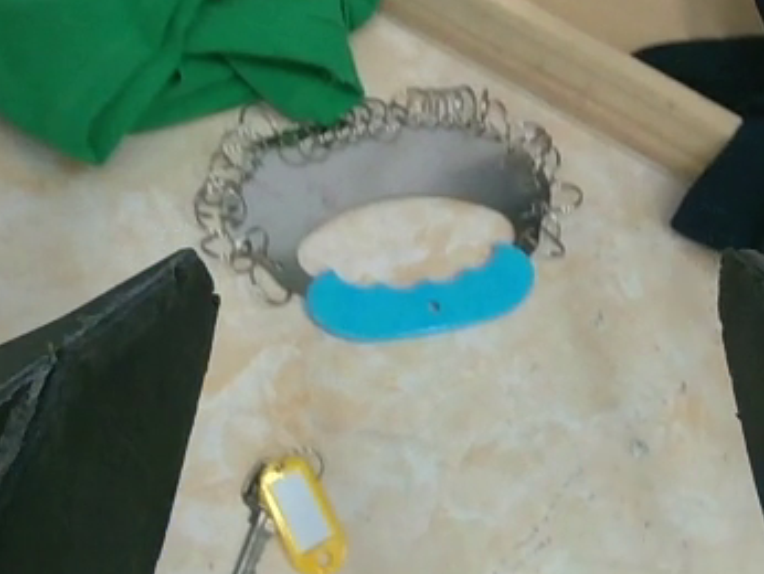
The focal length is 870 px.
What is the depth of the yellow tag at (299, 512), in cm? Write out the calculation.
Physical size ≈ 4.8 cm
Endpoints: (275, 462), (330, 573)
Size in pixels = √((330 − 275)² + (573 − 462)²) = 124 px
Depth = focal length × physical size ÷ size in pixels = 870 × 4.8 ÷ 124 = 33.7 cm
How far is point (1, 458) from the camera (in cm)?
8.2
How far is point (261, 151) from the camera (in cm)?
42.7
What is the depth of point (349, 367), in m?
0.38
